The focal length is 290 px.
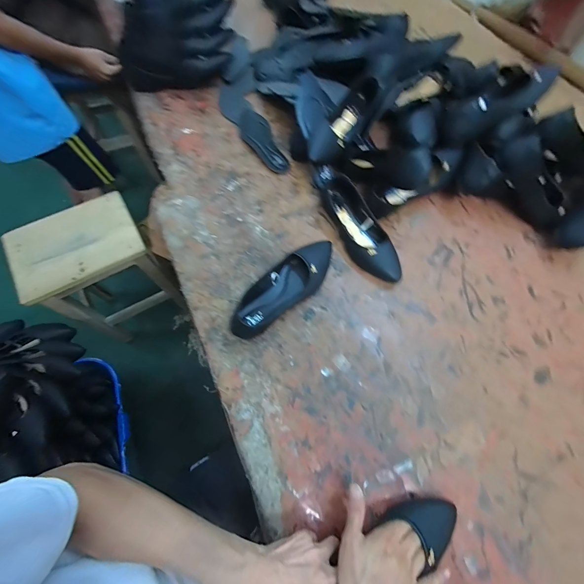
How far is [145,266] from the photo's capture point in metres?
1.03

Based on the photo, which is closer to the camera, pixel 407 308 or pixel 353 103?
pixel 407 308

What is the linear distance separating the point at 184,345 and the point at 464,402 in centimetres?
107.1

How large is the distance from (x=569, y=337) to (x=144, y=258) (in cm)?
117.1

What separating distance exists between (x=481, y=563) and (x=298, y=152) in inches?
31.49

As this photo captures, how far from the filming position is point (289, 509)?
415 millimetres

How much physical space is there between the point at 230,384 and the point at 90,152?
3.048 ft

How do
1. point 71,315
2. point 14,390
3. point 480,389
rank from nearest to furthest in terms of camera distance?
point 480,389
point 14,390
point 71,315

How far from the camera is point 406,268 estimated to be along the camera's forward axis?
0.57 m

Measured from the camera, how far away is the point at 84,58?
0.80 metres

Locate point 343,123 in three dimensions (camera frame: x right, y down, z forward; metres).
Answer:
(0.117, -0.385, 0.654)

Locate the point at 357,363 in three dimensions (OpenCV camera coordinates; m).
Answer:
(0.115, 0.125, 0.500)

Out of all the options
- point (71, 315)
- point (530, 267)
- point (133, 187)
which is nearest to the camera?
point (530, 267)

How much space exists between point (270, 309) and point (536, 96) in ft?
2.19

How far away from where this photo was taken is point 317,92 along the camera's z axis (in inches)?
24.56

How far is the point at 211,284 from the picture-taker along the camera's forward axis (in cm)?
55.4

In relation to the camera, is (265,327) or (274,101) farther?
(274,101)

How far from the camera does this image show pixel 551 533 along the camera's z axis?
16.64 inches

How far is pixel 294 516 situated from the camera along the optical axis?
1.351 ft

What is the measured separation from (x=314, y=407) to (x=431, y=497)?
213mm

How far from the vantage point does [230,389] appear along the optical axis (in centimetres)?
47.1

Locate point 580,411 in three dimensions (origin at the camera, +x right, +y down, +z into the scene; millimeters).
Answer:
(496, 206, 494)

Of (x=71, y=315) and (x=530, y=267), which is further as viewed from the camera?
(x=71, y=315)
